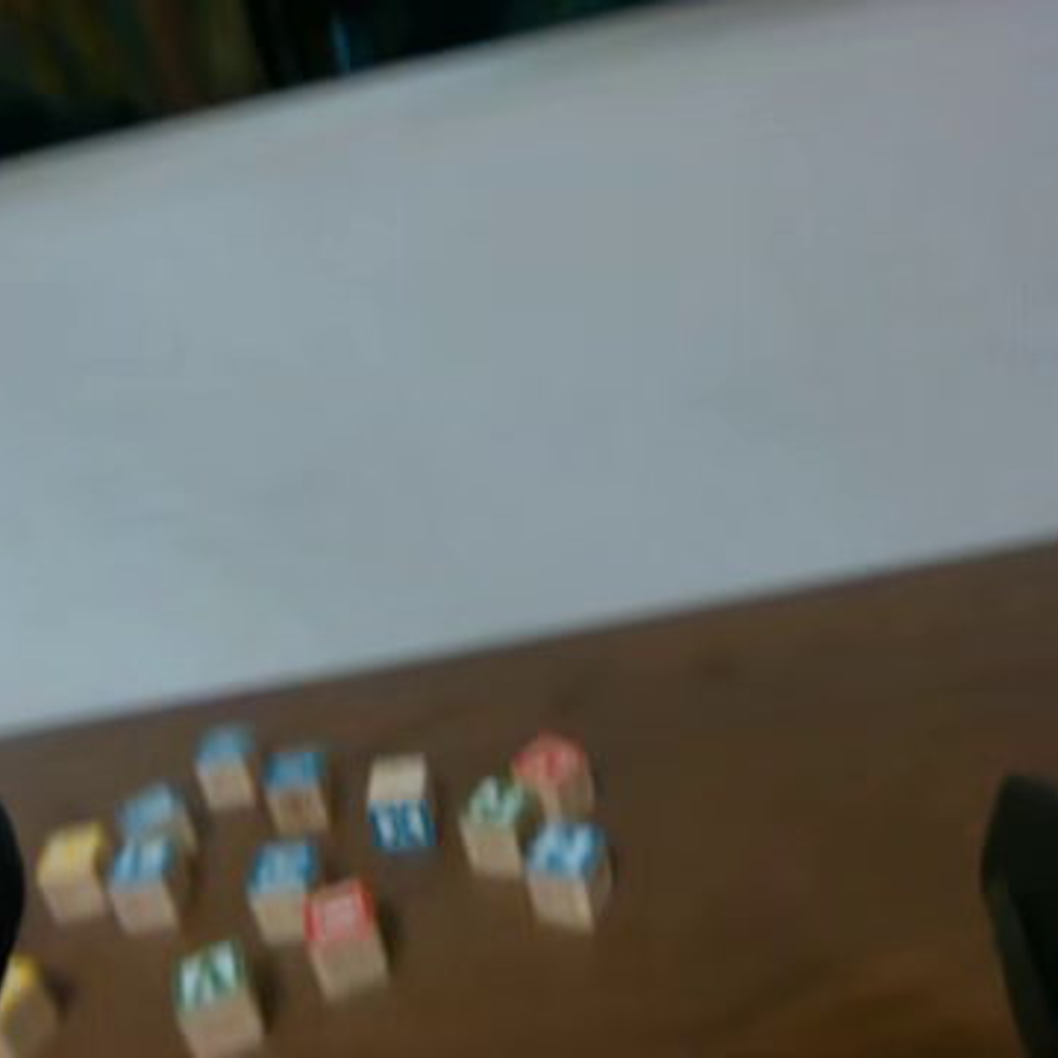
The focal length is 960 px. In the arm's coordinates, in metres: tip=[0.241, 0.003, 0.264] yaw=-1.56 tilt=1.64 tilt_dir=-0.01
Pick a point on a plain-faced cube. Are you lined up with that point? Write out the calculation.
Plain-faced cube: pixel (565, 868)
Going straight down, the gripper lands: below the image
Offset right in the image ≈ -0.016 m
Offset up in the image ≈ 0.266 m
Image right, in the arm's axes = (cos(yaw), sin(yaw)) = (cos(-1.56), sin(-1.56)) = (0.011, -1.000)
Image up, in the arm's axes = (-sin(yaw), cos(yaw)) = (1.000, 0.011)
Move = offset right × image right + offset up × image up = -0.016 × (0.011, -1.000) + 0.266 × (1.000, 0.011) = (0.266, 0.019) m
New position = tip + move = (0.241, 0.003) + (0.266, 0.019) = (0.507, 0.022) m
Distance to move = √(0.266² + 0.019²) = 0.267 m
Lined up (within 0.02 m)? 0.267 ≥ 0.02, so no
